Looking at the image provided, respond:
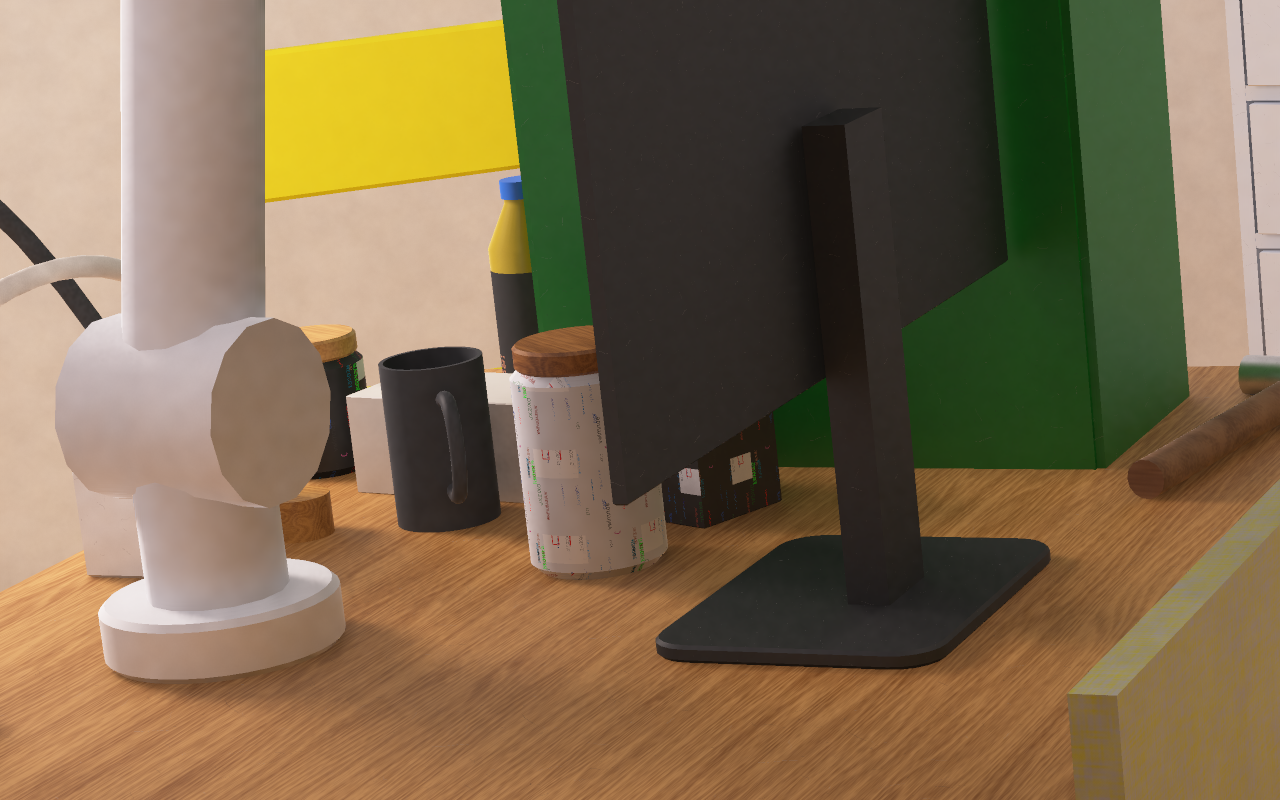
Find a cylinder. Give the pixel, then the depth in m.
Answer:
(307, 515), 2.266 m

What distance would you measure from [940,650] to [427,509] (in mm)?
485

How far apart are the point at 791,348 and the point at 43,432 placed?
3160 mm

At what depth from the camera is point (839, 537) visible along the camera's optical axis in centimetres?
210.5

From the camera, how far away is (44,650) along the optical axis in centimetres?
208.6

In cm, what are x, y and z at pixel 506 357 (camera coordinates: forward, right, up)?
(260.6, -9.9, 3.1)

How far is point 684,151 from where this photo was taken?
1774 millimetres

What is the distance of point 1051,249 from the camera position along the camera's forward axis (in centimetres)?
221.2

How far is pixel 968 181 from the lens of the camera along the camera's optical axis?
7.039 feet

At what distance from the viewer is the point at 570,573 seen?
82.95 inches

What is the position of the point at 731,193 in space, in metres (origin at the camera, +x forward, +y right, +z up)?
(1.827, 0.047, 0.107)

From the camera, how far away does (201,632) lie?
77.75 inches

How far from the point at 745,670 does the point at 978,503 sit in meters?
0.334

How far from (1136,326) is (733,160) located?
54.5 centimetres

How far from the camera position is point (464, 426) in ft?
7.374

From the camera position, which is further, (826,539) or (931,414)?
(931,414)

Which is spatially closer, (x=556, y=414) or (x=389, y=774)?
(x=389, y=774)

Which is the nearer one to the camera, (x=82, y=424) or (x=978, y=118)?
(x=82, y=424)

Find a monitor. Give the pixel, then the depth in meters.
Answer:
(786, 278), 1.892 meters
